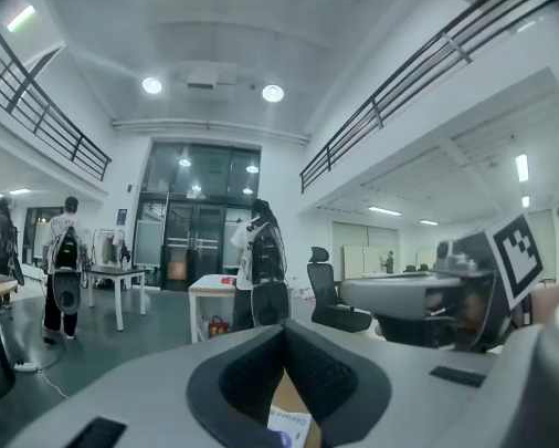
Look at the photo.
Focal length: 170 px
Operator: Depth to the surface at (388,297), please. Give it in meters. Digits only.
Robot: 0.11
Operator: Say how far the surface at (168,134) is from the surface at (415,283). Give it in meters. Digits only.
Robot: 5.38
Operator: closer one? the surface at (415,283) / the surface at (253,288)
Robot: surface at (415,283)
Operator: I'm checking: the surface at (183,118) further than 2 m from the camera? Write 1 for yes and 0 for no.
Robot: 1
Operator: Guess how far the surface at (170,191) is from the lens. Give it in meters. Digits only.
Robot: 3.87
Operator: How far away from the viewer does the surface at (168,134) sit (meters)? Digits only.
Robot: 3.77
